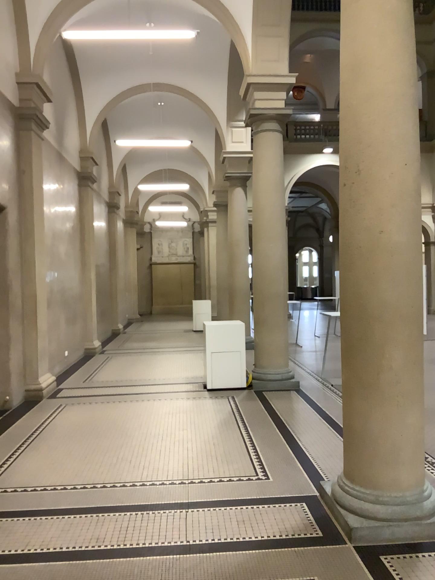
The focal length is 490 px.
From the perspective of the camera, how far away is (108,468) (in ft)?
14.1

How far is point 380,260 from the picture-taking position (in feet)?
10.4

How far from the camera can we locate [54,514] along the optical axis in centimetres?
350

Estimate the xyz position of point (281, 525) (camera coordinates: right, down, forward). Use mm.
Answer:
(428, 1609, 3230)

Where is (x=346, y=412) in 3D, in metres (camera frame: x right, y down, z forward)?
(0.88, 0.87, 3.29)

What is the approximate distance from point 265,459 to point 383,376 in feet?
5.46

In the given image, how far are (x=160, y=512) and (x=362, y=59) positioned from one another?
3.40m

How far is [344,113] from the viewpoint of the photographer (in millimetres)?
3287

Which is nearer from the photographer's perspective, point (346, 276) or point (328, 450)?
point (346, 276)

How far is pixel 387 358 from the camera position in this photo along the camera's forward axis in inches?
124

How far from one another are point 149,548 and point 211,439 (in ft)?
6.37

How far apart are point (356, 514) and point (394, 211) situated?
6.47 ft

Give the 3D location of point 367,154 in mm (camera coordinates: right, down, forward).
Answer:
(984, -847, 3176)

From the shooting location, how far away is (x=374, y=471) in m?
3.20

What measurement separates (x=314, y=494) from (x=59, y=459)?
2.38m

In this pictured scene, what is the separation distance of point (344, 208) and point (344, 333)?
2.78ft

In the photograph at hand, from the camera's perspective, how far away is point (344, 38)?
3281mm

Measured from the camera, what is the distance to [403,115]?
3.15 m

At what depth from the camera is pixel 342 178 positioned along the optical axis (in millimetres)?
3332
